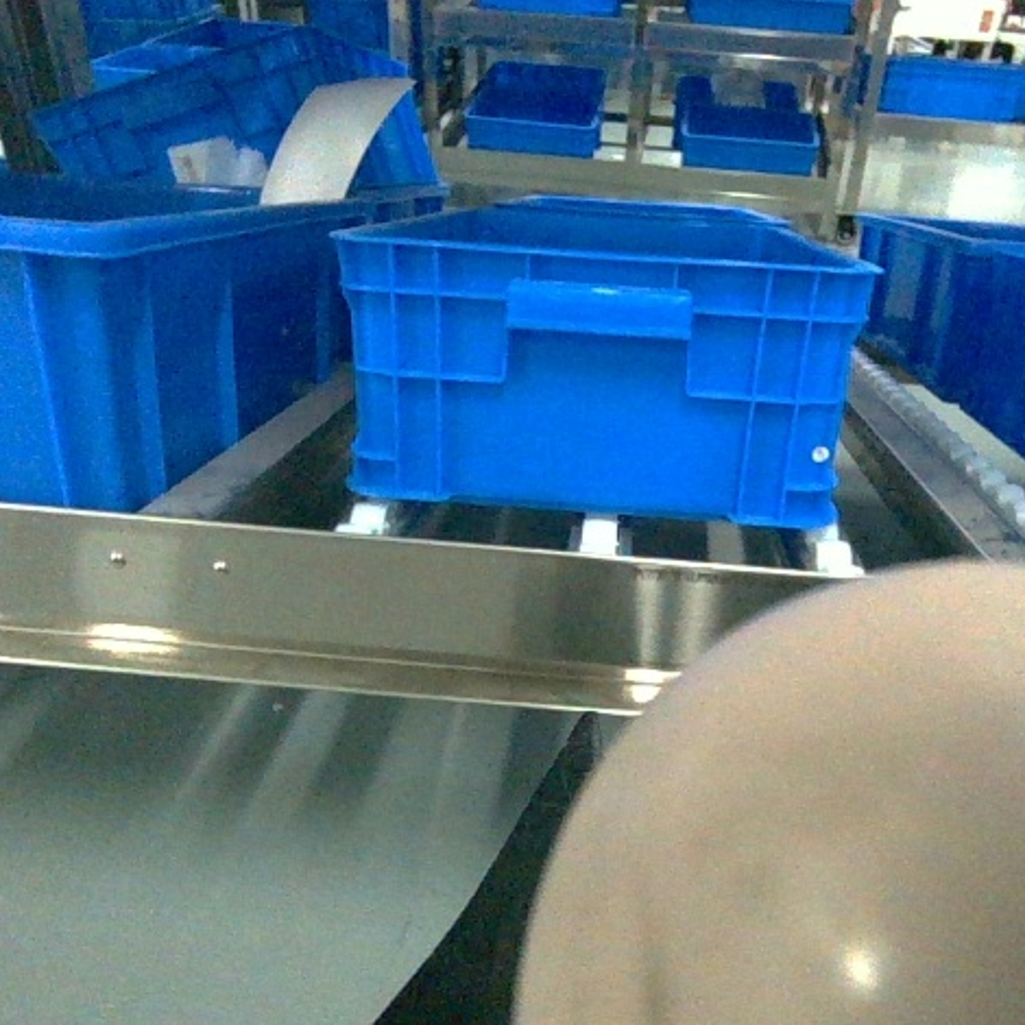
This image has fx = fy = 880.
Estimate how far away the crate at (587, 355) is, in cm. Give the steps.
Real span ≈ 28.9 cm
Endpoints: (353, 338), (847, 374)
Span in the image = √((847 − 353)² + (374 − 338)²) = 495 px
Distance = focal length × real span / span in the image = 880 × 28.9 / 495 = 51.4 cm
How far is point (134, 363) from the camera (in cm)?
48.0
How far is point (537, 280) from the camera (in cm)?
49.2
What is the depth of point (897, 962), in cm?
5.6
